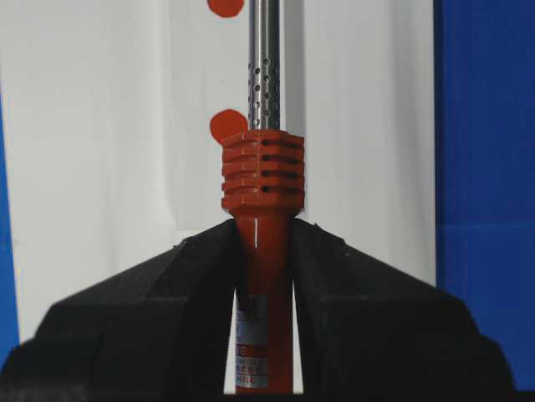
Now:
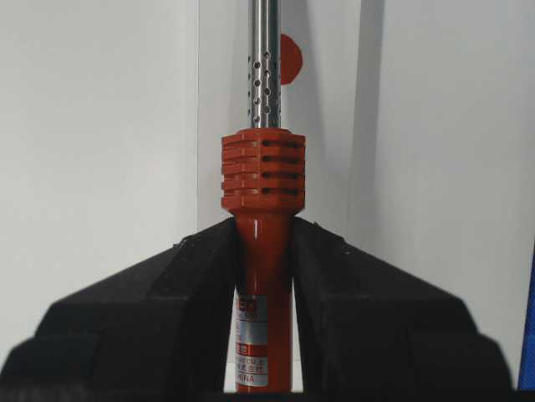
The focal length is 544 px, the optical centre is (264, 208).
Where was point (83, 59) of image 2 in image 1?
[89, 18]
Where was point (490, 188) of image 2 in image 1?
[397, 105]
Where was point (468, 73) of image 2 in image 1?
[372, 20]
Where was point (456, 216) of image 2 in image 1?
[374, 128]
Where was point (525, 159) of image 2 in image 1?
[421, 82]
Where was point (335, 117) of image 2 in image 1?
hidden
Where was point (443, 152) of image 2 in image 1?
[359, 78]
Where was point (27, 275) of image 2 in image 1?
[47, 184]
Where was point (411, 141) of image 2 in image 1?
[334, 72]
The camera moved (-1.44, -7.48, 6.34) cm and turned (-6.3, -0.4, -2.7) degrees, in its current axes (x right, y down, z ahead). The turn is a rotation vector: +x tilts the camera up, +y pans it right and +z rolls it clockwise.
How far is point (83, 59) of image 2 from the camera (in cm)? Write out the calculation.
Same point in image 1: (89, 18)
Lens distortion: small
With the camera's turn undone = (89, 18) rotated by (6.3, 0.4, 2.7) degrees = (96, -60)
Disparity in y = -60 - 59 = -119 px
Pixels from centre = -60 - 208 = -268 px
Depth = (focal length * move down - pixels from centre * move ahead) / disparity = (544 * (-7.48) - (-268) * 6.34) / (-119) = (-4069.12 - (-1699.12)) / (-119) = -2370 / (-119) = 19.9 cm
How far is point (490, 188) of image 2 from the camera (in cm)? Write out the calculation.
Same point in image 1: (397, 105)
Lens distortion: small
With the camera's turn undone = (397, 105) rotated by (6.3, 0.4, 2.7) degrees = (411, 48)
Disparity in y = 48 - 188 = -140 px
Pixels from centre = 48 - 208 = -160 px
Depth = (focal length * move down - pixels from centre * move ahead) / disparity = (544 * (-7.48) - (-160) * 6.34) / (-140) = (-4069.12 - (-1014.4)) / (-140) = -3054.72 / (-140) = 21.8 cm
